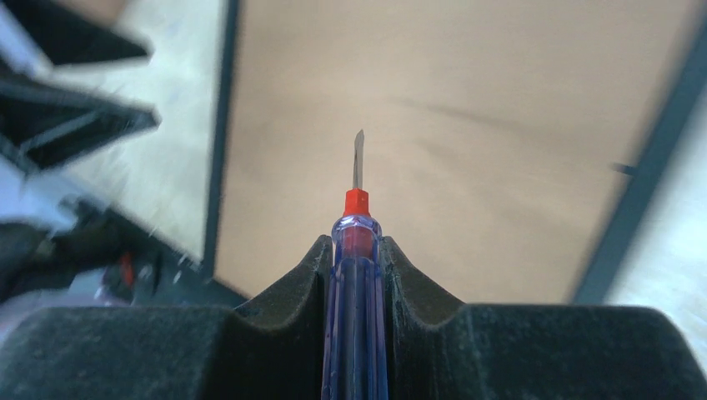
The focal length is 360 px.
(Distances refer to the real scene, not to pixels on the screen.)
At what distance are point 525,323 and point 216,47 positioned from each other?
0.399 m

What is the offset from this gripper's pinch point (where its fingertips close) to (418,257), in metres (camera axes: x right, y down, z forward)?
(0.045, 0.023, 0.123)

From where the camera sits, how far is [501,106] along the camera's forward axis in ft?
0.743

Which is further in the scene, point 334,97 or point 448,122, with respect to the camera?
point 334,97

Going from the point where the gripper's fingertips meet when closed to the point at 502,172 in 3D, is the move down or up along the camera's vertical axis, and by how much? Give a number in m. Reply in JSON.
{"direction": "up", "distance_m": 0.037}

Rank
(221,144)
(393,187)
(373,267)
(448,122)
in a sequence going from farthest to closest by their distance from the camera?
(221,144) > (393,187) > (448,122) > (373,267)

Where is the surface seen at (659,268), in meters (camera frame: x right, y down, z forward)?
(0.178, 0.037, 0.212)

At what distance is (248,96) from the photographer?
326 millimetres

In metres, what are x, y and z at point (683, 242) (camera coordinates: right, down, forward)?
(0.185, 0.021, 0.205)

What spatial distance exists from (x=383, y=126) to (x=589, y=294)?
0.572 ft

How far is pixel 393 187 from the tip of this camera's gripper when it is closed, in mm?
129

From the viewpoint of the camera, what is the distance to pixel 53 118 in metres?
0.218

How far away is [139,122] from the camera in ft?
0.812

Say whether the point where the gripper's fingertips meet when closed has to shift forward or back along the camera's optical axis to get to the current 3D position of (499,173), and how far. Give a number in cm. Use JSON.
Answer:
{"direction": "forward", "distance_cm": 8.4}

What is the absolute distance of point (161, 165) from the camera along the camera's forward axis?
436 mm

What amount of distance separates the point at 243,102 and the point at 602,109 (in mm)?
278

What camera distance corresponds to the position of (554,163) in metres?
0.219

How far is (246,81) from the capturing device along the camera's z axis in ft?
1.064

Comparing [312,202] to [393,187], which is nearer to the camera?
[393,187]

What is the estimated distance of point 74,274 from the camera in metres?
0.445

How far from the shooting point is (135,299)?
506mm

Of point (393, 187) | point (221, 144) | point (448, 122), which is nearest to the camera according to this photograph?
point (448, 122)

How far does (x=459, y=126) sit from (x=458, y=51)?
0.048 metres

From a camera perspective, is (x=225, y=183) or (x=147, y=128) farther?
(x=225, y=183)

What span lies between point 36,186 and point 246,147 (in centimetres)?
51.5

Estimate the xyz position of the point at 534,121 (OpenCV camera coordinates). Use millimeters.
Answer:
(106, -52, 219)

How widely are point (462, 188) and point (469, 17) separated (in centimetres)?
11.0
